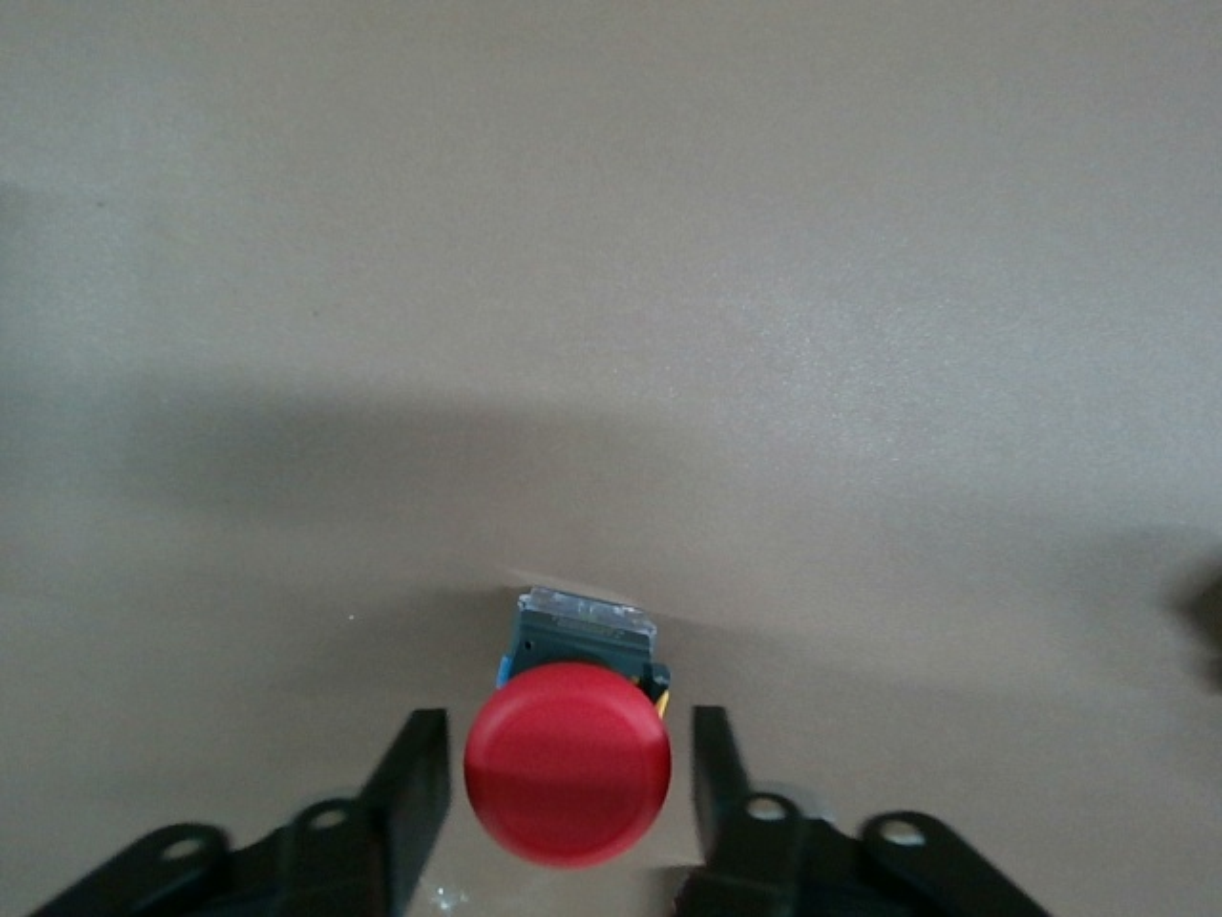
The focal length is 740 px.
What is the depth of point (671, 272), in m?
0.201
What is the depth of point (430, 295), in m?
0.200
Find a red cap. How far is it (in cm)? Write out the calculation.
Pixel: (566, 765)
Edge pixels: (464, 765), (669, 765)
Size in the image = 669 − 464 = 205 px
Actual size ≈ 3.8 cm
Depth = focal length × actual size ÷ size in the image = 740 × 3.8 ÷ 205 = 13.7 cm
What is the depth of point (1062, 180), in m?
0.201
